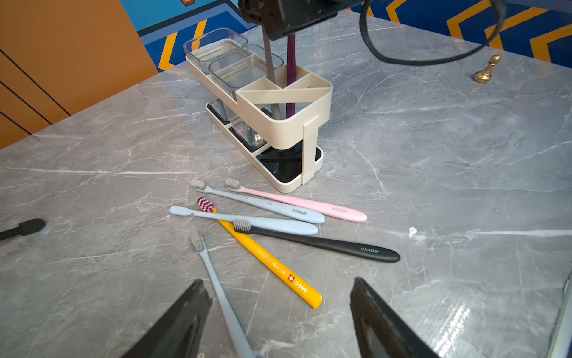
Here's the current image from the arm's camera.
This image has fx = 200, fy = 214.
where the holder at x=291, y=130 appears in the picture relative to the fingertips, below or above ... Above.
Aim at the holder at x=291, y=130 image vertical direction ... Up.
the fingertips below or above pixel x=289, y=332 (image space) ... Above.
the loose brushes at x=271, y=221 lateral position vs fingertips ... 0.4 inches left.
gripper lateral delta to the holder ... 0.4 inches right.
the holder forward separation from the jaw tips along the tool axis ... 4.9 inches.
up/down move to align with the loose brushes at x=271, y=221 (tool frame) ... 2.6 inches down.
